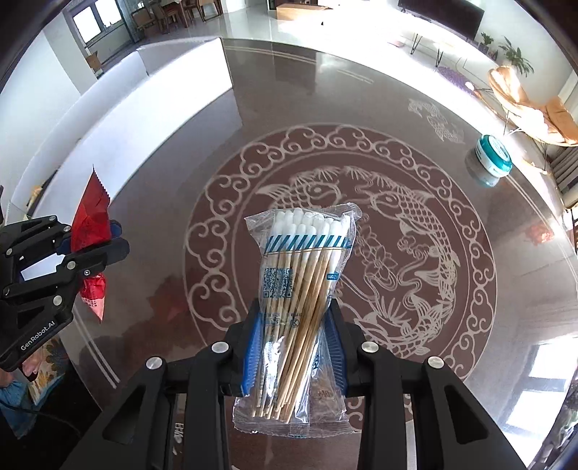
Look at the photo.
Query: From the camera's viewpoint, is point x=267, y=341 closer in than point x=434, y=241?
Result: Yep.
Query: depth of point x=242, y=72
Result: Approx. 307 mm.
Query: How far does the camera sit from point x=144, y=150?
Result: Approx. 234 mm.
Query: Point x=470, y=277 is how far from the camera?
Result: Approx. 186 mm.
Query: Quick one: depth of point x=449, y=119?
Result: Approx. 263 mm.
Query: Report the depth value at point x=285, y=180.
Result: Approx. 225 mm.
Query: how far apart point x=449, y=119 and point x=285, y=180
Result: Approx. 318 mm.
